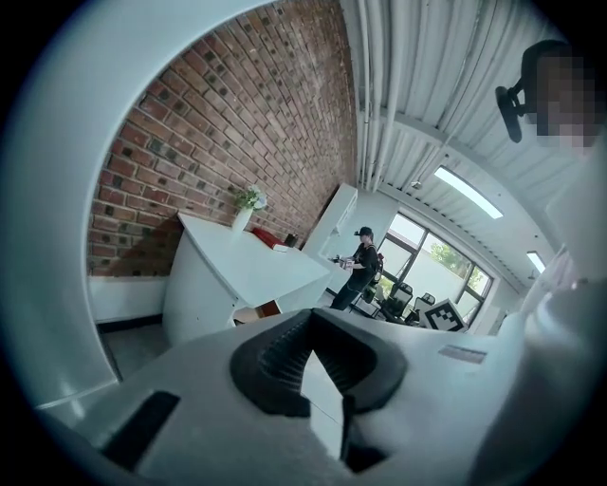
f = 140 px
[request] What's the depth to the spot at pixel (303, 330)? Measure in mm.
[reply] ~95 mm.
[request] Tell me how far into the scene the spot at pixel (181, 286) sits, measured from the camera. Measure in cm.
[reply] ~51.1 cm.
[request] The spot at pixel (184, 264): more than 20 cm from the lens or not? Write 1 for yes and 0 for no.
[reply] 1
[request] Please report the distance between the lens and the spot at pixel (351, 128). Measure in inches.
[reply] ~59.9 in.
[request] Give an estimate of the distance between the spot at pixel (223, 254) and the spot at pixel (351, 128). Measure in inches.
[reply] ~79.0 in.
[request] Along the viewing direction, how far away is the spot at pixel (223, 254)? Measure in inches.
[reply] ~20.1 in.
